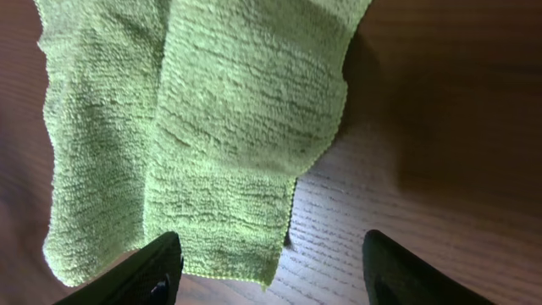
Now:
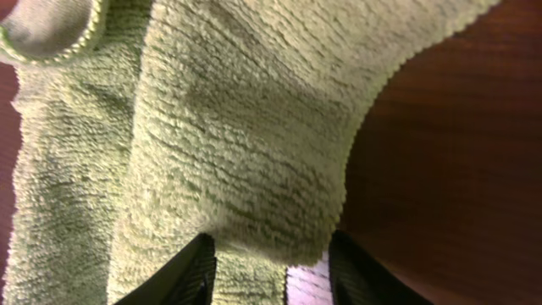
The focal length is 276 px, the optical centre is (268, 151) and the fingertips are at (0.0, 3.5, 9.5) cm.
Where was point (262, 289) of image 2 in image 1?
[276, 192]
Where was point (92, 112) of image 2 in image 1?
[119, 39]
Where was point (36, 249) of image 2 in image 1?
[77, 159]
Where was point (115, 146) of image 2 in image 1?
[139, 71]
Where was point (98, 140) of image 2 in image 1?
[125, 65]
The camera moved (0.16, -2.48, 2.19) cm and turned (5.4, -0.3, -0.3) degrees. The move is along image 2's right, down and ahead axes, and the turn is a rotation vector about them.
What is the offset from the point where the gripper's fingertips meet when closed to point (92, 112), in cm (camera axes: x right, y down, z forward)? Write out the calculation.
Match in image 1: (119, 39)
Lens distortion: small
Without the rotation = (119, 39) rotated by (-5.4, 0.3, 0.3) degrees = (126, 68)
Parallax in y = 68 - 112 = -44 px
Pixels from centre = 68 - 151 = -83 px
Depth = (focal length · move down - pixels from centre · move ahead) / parallax = (276 · (-2.48) - (-83) · 2.19) / (-44) = (-684.48 - (-181.77)) / (-44) = -502.71 / (-44) = 11.4 cm
Right of the camera = (x - centre x) · depth / focal length = (92 - 268) · 11.4 / 276 = -7.3 cm
Down from the camera = (y - centre y) · depth / focal length = (112 - 151) · 11.4 / 276 = -1.6 cm
From the fingertips = (right, down, depth) - fingertips = (-7.3, -1.6, 11.4) - (0.0, 3.5, 9.5) = (-7.3, -5.1, 1.9) cm
Is that point where the fingertips would close? no
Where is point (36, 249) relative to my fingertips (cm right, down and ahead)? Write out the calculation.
Match in image 1: (77, 159)
Lens distortion: small
Without the rotation = (77, 159) rotated by (-5.4, 0.3, 0.3) degrees = (78, 184)
Parallax in y = 184 - 249 = -65 px
Pixels from centre = 184 - 151 = 33 px
Depth = (focal length · move down - pixels from centre · move ahead) / parallax = (276 · (-2.48) - 33 · 2.19) / (-65) = (-684.48 - 72.27) / (-65) = -756.75 / (-65) = 11.6 cm
Right of the camera ≈ -9.9 cm
Down from the camera ≈ 4.2 cm
From the fingertips = (right, down, depth) - fingertips = (-9.9, 4.2, 11.6) - (0.0, 3.5, 9.5) = (-9.9, 0.7, 2.1) cm
Is that point where the fingertips would close? no
